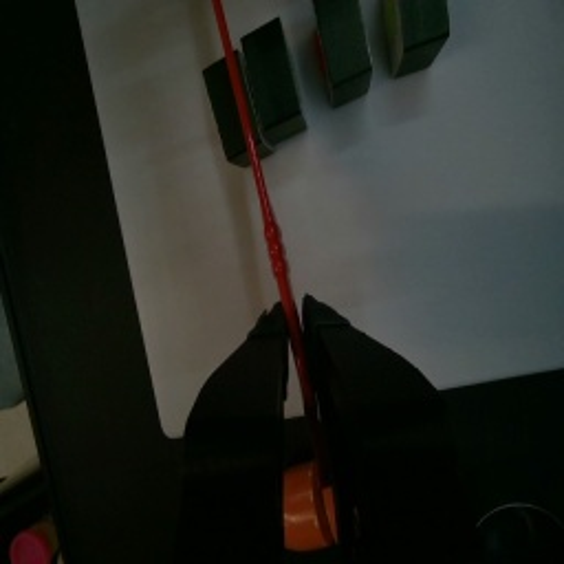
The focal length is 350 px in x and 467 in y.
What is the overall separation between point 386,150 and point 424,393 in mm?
139

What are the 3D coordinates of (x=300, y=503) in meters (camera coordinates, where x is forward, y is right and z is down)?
(0.198, 0.010, 0.095)

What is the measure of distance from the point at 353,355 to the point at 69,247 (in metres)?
0.220

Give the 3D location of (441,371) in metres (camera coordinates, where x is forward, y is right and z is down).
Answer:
(0.202, 0.093, 0.039)

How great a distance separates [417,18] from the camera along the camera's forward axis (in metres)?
0.149

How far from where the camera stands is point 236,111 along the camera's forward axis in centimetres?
16.5

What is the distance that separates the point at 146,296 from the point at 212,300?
4.6cm

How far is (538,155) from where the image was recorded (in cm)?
18.1

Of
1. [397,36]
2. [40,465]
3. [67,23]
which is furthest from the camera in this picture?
[40,465]

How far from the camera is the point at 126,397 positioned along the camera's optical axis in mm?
240

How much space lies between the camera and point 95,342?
24.0 cm

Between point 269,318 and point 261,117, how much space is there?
0.260ft

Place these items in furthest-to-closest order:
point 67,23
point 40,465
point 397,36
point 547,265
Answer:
point 40,465
point 67,23
point 547,265
point 397,36

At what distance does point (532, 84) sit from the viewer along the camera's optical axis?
17.8 cm

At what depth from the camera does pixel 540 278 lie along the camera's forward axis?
0.188 meters

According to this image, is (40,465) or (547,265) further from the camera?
(40,465)

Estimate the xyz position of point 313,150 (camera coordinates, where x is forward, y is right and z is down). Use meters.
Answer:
(0.199, 0.017, -0.057)

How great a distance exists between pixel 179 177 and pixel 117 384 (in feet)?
0.386

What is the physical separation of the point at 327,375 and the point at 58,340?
227 millimetres

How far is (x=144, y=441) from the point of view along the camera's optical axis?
9.53 inches

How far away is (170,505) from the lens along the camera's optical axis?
0.802ft

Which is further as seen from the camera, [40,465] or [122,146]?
[40,465]

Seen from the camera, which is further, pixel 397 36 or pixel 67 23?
pixel 67 23
